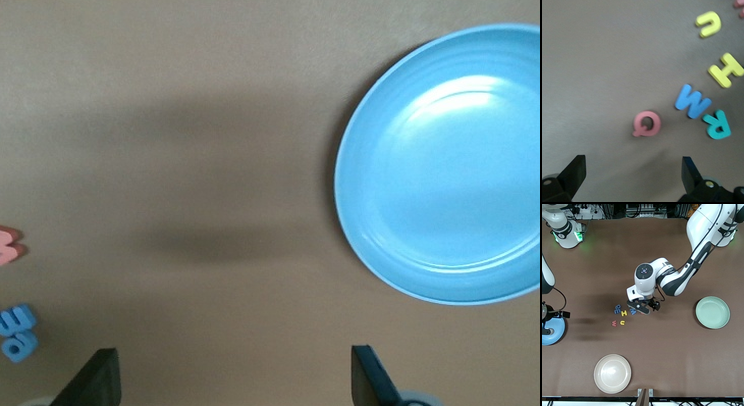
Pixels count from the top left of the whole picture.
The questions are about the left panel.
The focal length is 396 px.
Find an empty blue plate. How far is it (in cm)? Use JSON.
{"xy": [468, 161], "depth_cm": 28.8}
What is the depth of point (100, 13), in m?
0.28
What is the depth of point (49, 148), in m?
0.32
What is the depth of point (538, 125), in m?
0.28
